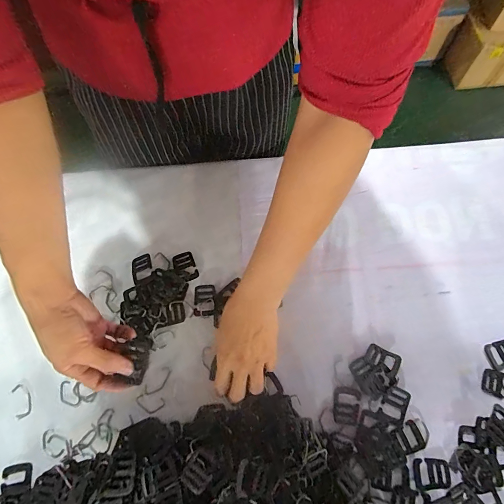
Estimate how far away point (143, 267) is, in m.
0.47
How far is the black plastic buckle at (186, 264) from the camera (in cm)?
47.8
